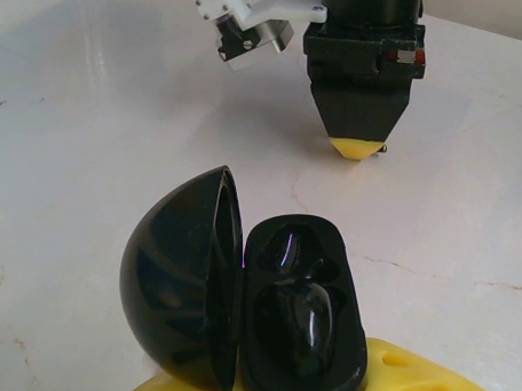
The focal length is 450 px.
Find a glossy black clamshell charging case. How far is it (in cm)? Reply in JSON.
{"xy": [282, 311], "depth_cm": 7.2}
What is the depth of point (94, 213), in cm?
25.1
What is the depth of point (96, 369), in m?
0.189
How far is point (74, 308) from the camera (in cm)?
20.8
